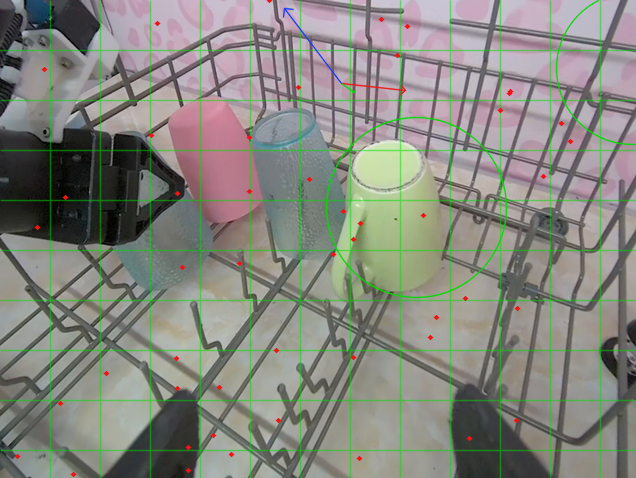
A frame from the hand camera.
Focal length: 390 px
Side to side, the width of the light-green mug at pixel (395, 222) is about 7.9 centimetres.
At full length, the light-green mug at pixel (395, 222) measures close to 12.1 centimetres.
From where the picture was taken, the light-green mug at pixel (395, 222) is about 29.9 centimetres away.
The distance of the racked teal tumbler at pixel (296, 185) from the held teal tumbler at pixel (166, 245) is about 12.4 centimetres.
